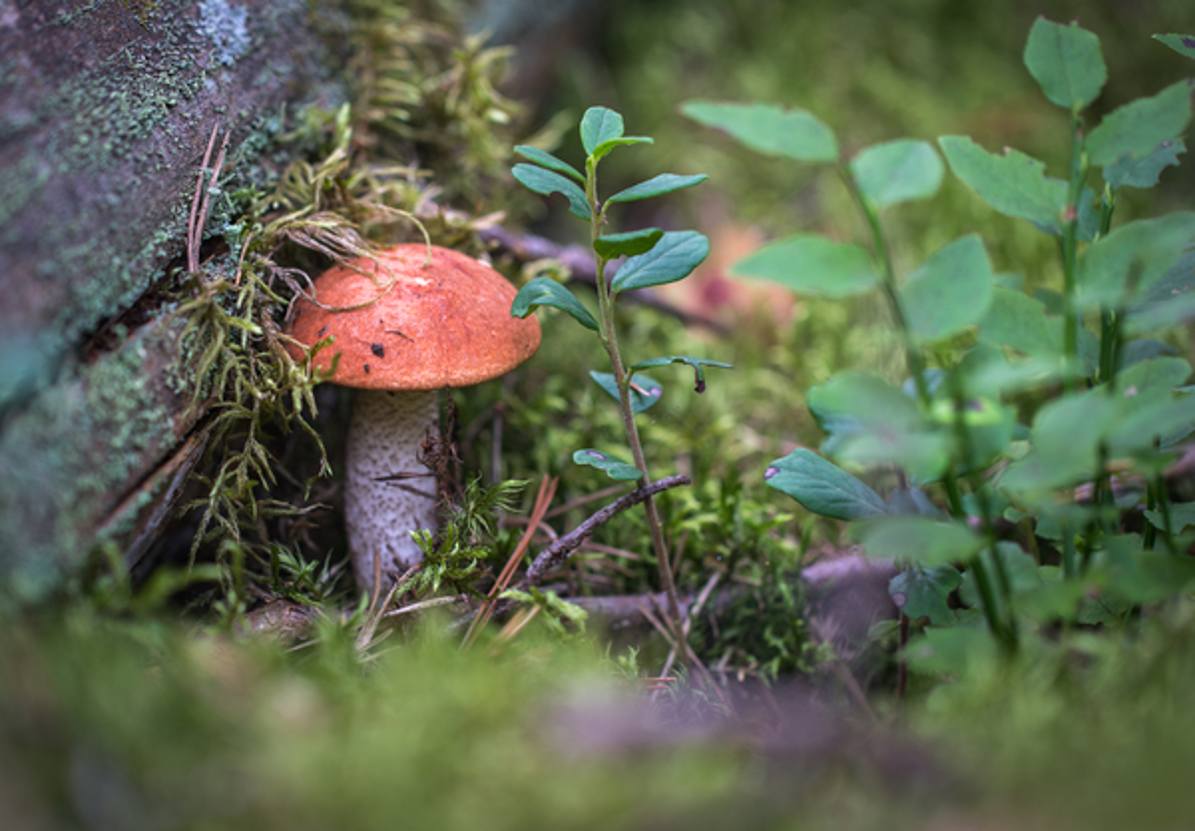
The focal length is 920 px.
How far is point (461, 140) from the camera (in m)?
0.331
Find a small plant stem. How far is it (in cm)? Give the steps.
Position in the image: (630, 417)
Endpoints: (586, 162), (686, 664)
Size in pixels = √((686 - 586)² + (664 - 162)²) = 512 px
True size ≈ 11.5 cm
Distance = focal length × true size / size in pixels = 920 × 11.5 / 512 = 20.7 cm
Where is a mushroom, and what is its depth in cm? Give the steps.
Position in the image: (405, 377)
Endpoints: (365, 588), (433, 250)
Size in pixels = √((433 - 365)² + (588 - 250)²) = 345 px
True size ≈ 8.5 cm
Distance = focal length × true size / size in pixels = 920 × 8.5 / 345 = 22.7 cm
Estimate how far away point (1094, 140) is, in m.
0.170
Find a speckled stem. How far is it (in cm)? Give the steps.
Position in the image: (391, 499)
Endpoints: (371, 594), (395, 393)
Size in pixels = √((395 - 371)² + (594 - 393)²) = 202 px
True size ≈ 5.5 cm
Distance = focal length × true size / size in pixels = 920 × 5.5 / 202 = 25.0 cm
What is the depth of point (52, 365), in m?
0.177
